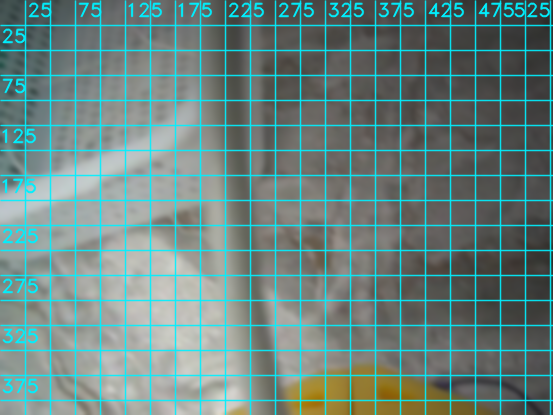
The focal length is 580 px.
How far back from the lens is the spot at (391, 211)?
294 millimeters
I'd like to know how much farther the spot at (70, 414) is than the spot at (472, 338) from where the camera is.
97 millimeters
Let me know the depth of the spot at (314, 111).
349 millimeters
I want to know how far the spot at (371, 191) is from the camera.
305 millimeters
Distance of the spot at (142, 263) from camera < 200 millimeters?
no
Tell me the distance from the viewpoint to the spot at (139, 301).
355 millimeters
